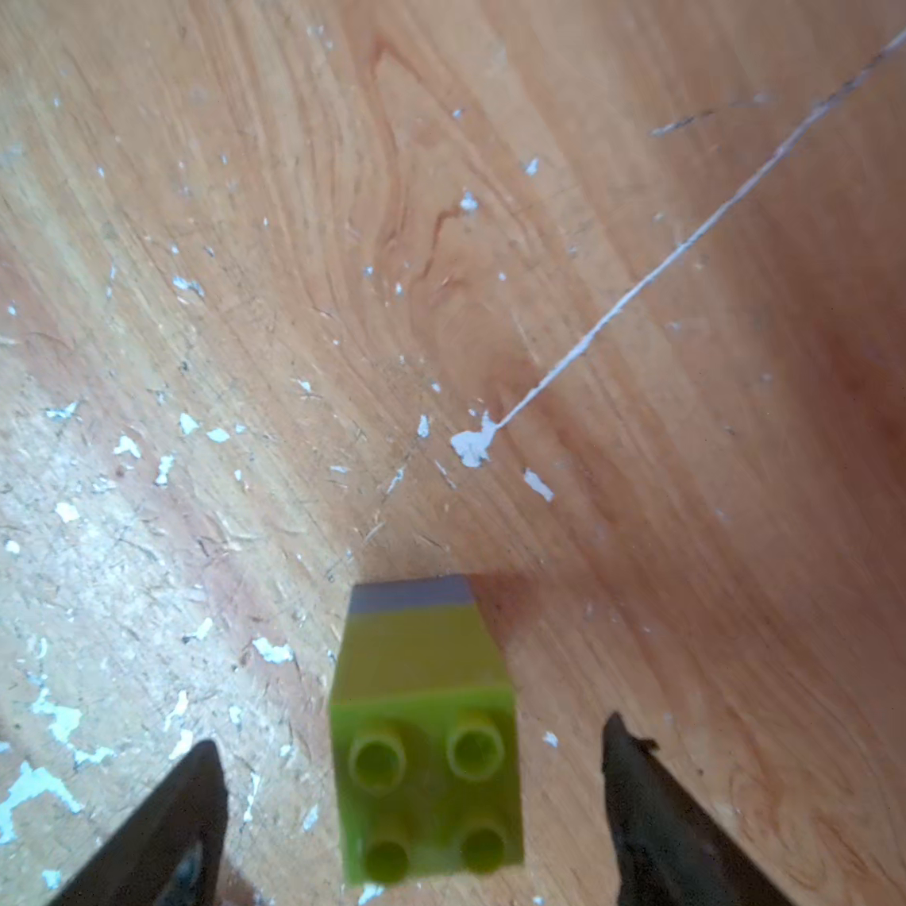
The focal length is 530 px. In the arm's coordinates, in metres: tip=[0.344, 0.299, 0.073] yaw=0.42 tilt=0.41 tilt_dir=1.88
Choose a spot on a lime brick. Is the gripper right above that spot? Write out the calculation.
Lime brick: at (423, 658)
Spot straight below the gripper: (416, 768)
Gap right in the image ≈ 0.002 m
Gap up in the image ≈ 0.017 m
Image right, in the arm's axes = (cos(yaw), sin(yaw)) = (cos(0.42), sin(0.42)) = (0.913, 0.408)
Image up, in the arm's axes = (-sin(yaw), cos(yaw)) = (-0.408, 0.913)
Move = gap right * image right + gap up * image up = 0.002 * (0.913, 0.408) + 0.017 * (-0.408, 0.913) = (-0.005, 0.016) m
Target = tip + move = (0.344, 0.299) + (-0.005, 0.016) = (0.339, 0.315) m
Distance to move = sqrt((-0.005)^2 + 0.016^2) = 0.017 m
Lined up (within 0.02 m)? 0.017 < 0.02, so yes
